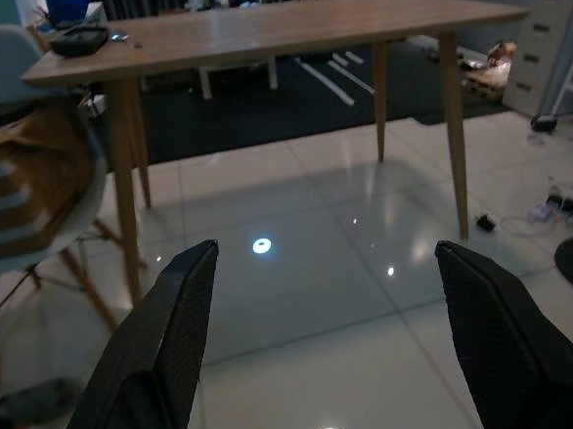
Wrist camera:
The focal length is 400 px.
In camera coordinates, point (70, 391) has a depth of 94.0 cm.
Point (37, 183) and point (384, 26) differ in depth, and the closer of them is point (37, 183).
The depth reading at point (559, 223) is 136.3 cm.
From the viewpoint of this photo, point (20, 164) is 72.1 cm away.
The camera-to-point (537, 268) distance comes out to 120.3 cm.
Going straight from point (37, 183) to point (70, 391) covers 51.3 cm.
